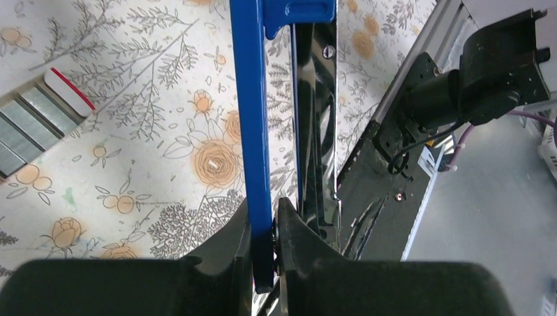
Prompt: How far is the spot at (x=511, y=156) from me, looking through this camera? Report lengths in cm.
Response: From where the picture was taken, the spot at (x=511, y=156) is about 55.5 centimeters away.

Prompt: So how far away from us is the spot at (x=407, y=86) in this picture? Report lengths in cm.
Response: The estimated depth of the spot at (x=407, y=86) from the camera is 40.9 centimeters.

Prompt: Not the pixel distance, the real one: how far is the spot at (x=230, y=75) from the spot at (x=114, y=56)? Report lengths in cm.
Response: From the spot at (x=230, y=75) to the spot at (x=114, y=56) it is 9.7 centimeters.

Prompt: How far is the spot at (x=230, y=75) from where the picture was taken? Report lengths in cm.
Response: The camera sees the spot at (x=230, y=75) at a depth of 28.0 centimeters.

